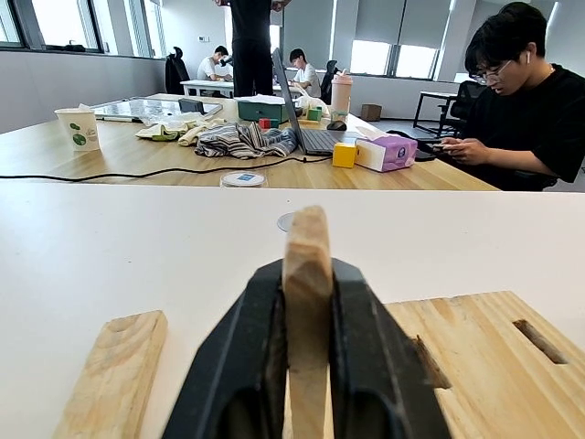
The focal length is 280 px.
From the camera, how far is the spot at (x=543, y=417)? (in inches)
5.1 inches.
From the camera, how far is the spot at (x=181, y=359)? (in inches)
6.7 inches.
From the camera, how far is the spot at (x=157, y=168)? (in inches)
20.1 inches.
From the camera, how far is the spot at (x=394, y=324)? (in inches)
2.4 inches.
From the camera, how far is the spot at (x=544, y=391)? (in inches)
5.5 inches.
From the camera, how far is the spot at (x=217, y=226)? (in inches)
11.7 inches.
